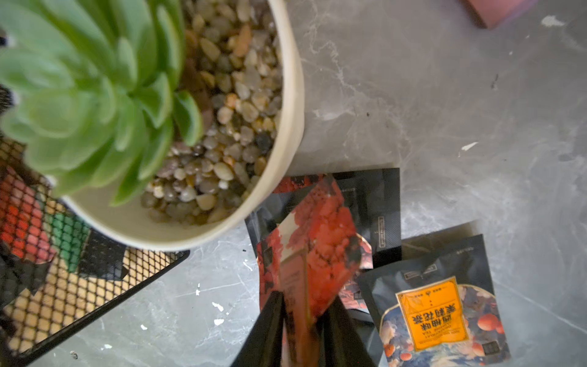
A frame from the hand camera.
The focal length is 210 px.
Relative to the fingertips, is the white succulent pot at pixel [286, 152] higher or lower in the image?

higher

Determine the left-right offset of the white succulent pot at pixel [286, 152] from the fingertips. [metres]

0.004 m to the left

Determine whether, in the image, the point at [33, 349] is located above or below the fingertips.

below

